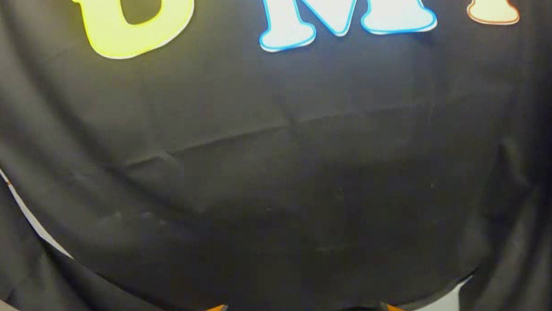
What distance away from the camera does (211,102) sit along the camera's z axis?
61.9 centimetres

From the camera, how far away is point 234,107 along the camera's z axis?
24.33 inches

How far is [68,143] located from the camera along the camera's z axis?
2.175 ft

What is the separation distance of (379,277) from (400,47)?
2.473ft

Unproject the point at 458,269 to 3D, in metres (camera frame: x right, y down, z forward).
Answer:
(0.647, 0.447, 0.835)

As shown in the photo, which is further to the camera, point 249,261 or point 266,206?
point 249,261

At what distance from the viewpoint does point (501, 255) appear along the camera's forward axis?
74.1 centimetres

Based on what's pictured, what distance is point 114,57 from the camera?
58.2cm

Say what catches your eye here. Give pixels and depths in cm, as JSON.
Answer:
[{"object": "black cloth booth wall", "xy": [282, 175], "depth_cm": 66.7}]

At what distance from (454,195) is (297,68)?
21.11 inches

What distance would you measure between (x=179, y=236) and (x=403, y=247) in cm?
64.3

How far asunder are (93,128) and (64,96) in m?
0.14

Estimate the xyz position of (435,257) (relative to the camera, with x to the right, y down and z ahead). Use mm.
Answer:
(499, 357, 785)

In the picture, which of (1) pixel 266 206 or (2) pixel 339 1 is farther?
(1) pixel 266 206

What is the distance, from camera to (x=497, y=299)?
0.69 m

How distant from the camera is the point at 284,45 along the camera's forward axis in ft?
1.82

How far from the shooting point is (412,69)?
542 millimetres

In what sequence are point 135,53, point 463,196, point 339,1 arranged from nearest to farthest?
point 339,1 → point 135,53 → point 463,196
